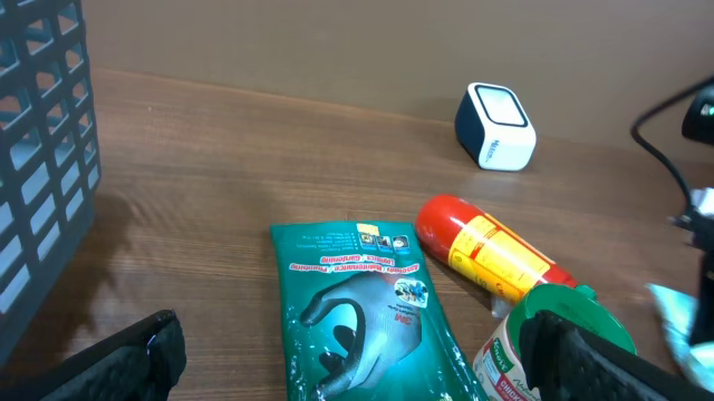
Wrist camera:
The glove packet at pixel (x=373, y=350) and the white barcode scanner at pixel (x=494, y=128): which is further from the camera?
The white barcode scanner.

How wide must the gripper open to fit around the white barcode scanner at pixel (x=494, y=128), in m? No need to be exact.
0.12m.

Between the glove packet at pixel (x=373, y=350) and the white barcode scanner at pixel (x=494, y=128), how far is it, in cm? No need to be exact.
38cm.

